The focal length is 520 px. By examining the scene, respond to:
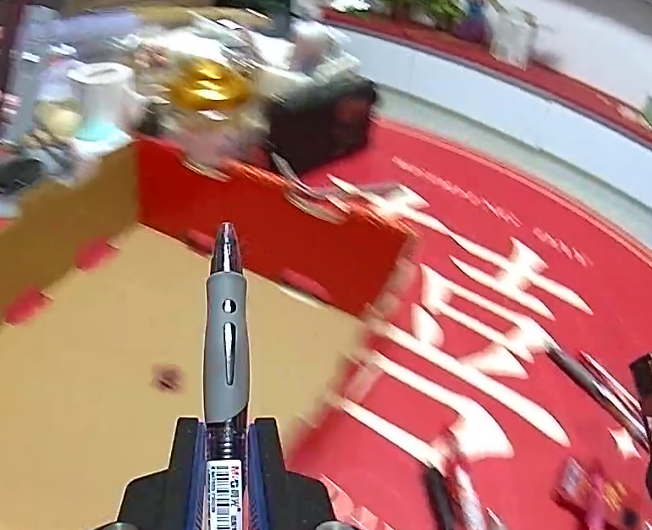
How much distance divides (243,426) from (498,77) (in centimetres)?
181.6

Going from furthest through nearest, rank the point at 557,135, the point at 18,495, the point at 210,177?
the point at 557,135
the point at 210,177
the point at 18,495

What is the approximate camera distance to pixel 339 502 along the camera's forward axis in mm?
272

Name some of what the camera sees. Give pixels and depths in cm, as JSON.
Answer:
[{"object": "pen", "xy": [228, 372], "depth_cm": 12.0}, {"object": "box", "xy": [67, 355], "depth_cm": 31.8}]

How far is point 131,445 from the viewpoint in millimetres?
275

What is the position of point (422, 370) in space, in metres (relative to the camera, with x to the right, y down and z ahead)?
(0.070, 0.073, 0.362)

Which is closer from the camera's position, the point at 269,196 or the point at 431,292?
the point at 269,196

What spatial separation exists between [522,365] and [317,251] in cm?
18.2

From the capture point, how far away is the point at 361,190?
54.8 centimetres

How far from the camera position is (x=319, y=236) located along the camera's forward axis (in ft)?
1.213

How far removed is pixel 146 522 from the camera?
0.079m

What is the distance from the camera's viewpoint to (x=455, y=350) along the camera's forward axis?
0.383 meters

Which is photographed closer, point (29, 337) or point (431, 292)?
point (29, 337)

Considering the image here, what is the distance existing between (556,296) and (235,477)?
1.384 feet

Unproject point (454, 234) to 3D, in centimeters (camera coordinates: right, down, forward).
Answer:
(12.8, -3.1, 50.7)

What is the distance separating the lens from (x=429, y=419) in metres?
0.328

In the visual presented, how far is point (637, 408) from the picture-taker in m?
0.349

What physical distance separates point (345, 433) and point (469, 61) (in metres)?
1.692
